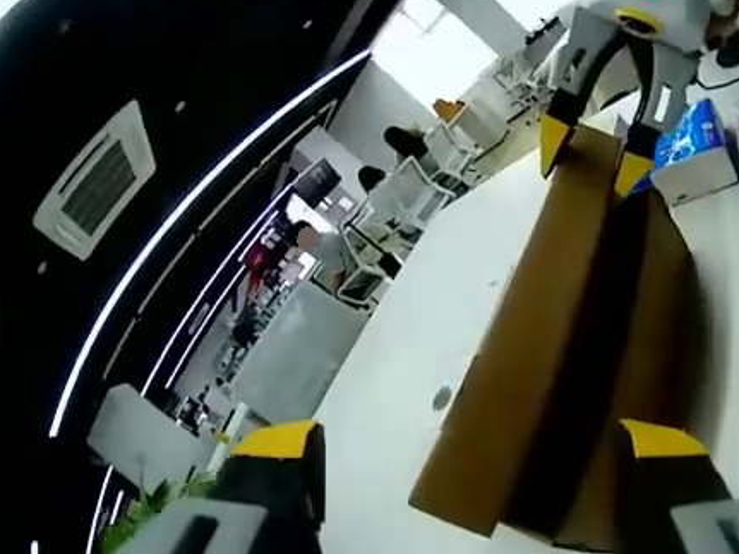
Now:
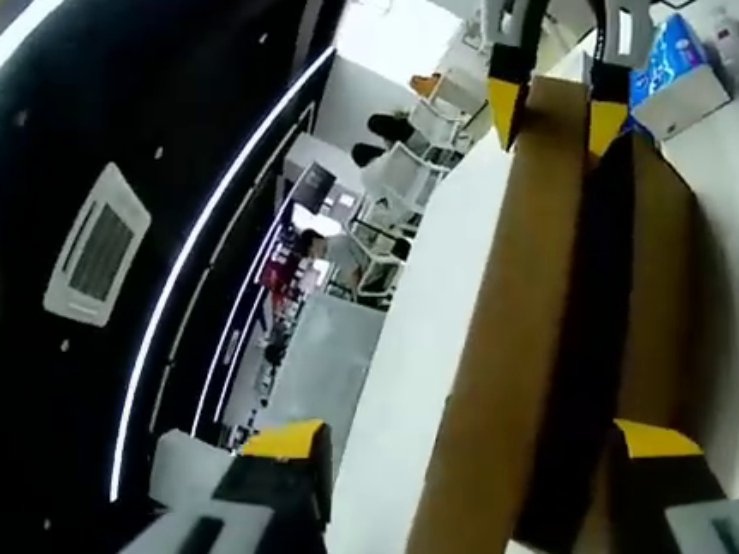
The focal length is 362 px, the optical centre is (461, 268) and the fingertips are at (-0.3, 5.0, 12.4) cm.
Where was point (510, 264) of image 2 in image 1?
[534, 272]
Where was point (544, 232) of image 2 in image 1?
[565, 252]
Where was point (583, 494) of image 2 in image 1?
[574, 482]
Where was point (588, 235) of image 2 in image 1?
[603, 261]
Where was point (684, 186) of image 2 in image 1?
[684, 245]
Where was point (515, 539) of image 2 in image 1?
[503, 521]
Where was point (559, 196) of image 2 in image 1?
[584, 224]
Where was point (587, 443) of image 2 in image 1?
[581, 438]
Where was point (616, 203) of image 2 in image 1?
[629, 245]
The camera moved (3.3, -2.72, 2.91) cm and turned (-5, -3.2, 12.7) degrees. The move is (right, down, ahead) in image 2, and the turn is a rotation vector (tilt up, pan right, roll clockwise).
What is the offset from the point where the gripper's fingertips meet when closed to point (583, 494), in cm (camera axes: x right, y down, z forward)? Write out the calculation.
Same point in image 1: (574, 482)
Lens distortion: too large to triangulate
Depth ≈ 14.7 cm
Right of the camera ≈ 6.1 cm
Down from the camera ≈ 11.3 cm
Offset = (right, down, depth) − fingertips = (6.1, 11.3, 14.7) − (-0.3, 5.0, 12.4) = (6.4, 6.3, 2.3) cm
Between the fingers? no
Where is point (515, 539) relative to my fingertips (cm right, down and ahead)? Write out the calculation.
Same point in image 1: (503, 521)
Lens distortion: too large to triangulate
Depth ≈ 16.5 cm
Right of the camera ≈ 3.1 cm
Down from the camera ≈ 15.7 cm
Offset = (right, down, depth) − fingertips = (3.1, 15.7, 16.5) − (-0.3, 5.0, 12.4) = (3.4, 10.7, 4.1) cm
Between the fingers? no
